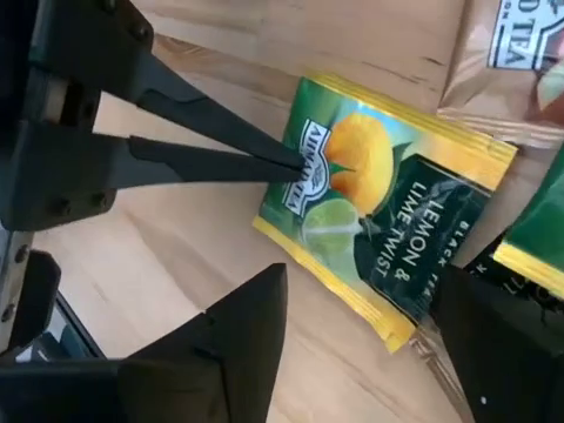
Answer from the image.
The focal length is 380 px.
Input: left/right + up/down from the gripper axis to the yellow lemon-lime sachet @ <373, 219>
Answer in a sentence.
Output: It needs 0.1 inches to the right and 0.5 inches up.
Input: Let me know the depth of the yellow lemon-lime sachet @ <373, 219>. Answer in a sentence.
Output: That's 4.5 inches.
